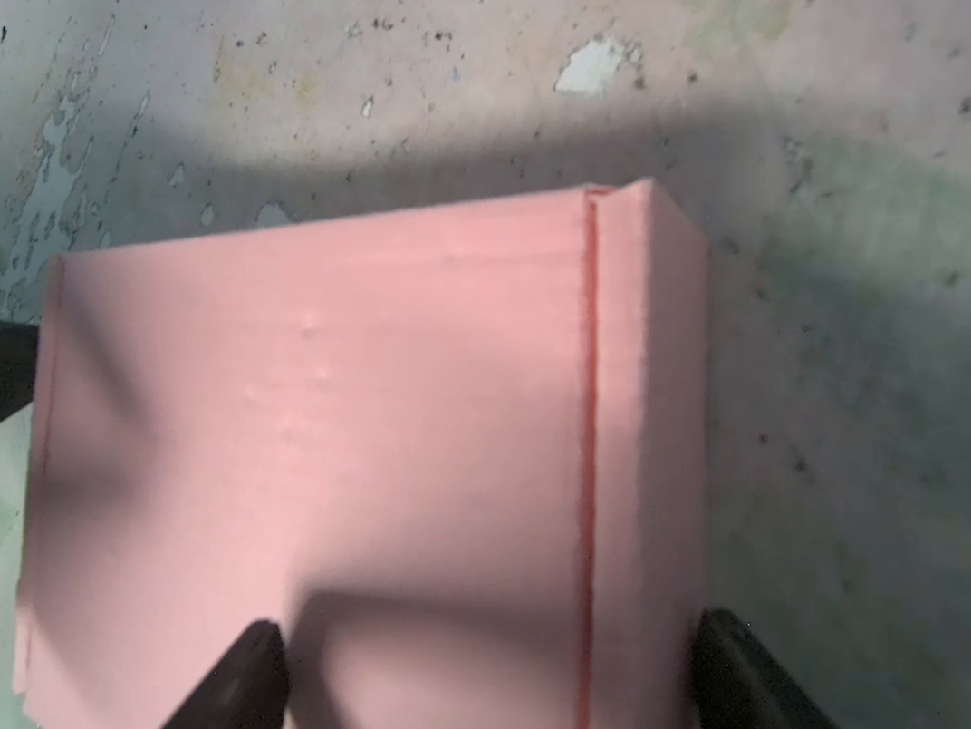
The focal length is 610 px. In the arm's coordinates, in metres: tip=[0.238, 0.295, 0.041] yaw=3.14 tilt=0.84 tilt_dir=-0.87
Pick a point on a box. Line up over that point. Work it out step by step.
Box: at (351, 436)
Where the gripper would land: (476, 649)
Error right in the picture ≈ -0.012 m
Error up in the picture ≈ 0.030 m
Picture right, in the arm's axes = (cos(yaw), sin(yaw)) = (cos(3.14), sin(3.14)) = (-1.000, 0.002)
Picture up, in the arm's axes = (-sin(yaw), cos(yaw)) = (-0.002, -1.000)
Move = error right * picture right + error up * picture up = -0.012 * (-1.000, 0.002) + 0.030 * (-0.002, -1.000) = (0.012, -0.030) m
New position = tip + move = (0.238, 0.295) + (0.012, -0.030) = (0.250, 0.265) m
Distance to move = sqrt(0.012^2 + (-0.030)^2) = 0.032 m
Lined up before the move (within 0.02 m)? 0.032 >= 0.02, so no
